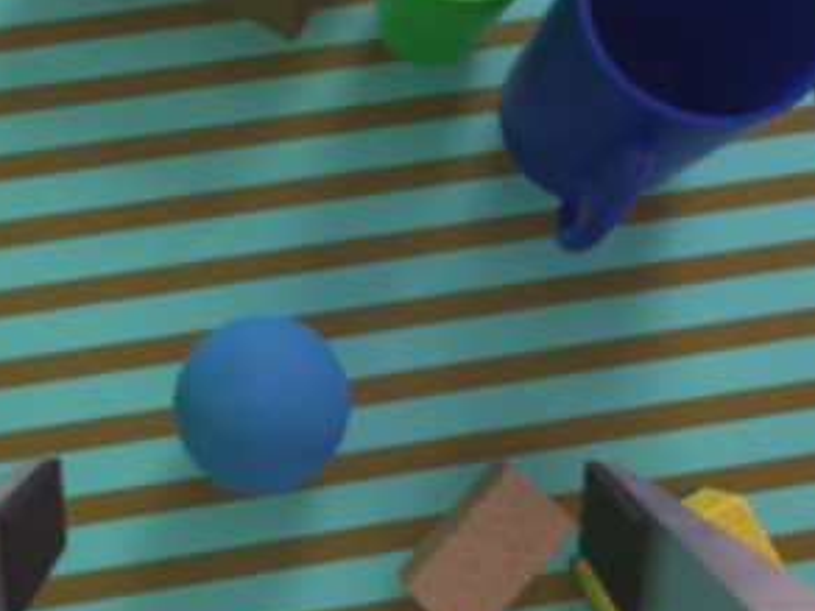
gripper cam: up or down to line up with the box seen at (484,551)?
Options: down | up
down
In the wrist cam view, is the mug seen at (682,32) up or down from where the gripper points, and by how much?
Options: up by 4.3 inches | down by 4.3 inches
up by 4.3 inches
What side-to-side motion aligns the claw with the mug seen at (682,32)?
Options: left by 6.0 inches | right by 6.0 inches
right by 6.0 inches
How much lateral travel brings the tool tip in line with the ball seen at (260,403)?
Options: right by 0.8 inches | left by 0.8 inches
left by 0.8 inches
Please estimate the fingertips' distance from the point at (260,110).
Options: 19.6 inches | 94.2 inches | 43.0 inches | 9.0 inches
9.0 inches
